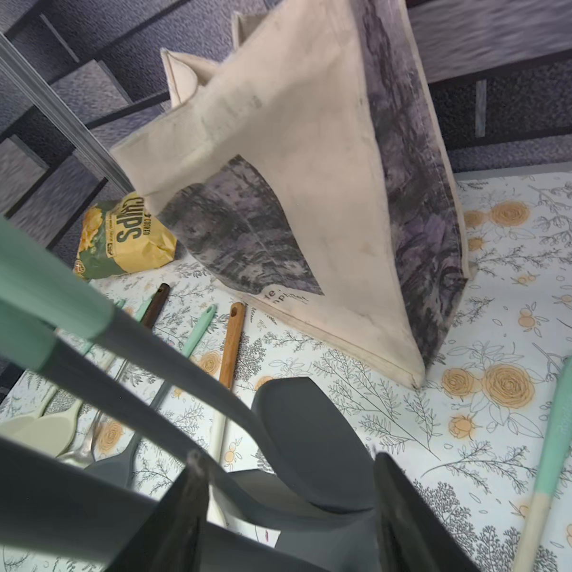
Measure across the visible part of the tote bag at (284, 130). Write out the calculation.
True span ≈ 32.8 cm
Opposite edges: (165, 67), (463, 224)
Apparent span = sqrt((463 - 165)^2 + (224 - 67)^2) = 337 px
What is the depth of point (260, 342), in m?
0.449
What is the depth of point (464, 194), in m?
0.436
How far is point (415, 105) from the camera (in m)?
0.276
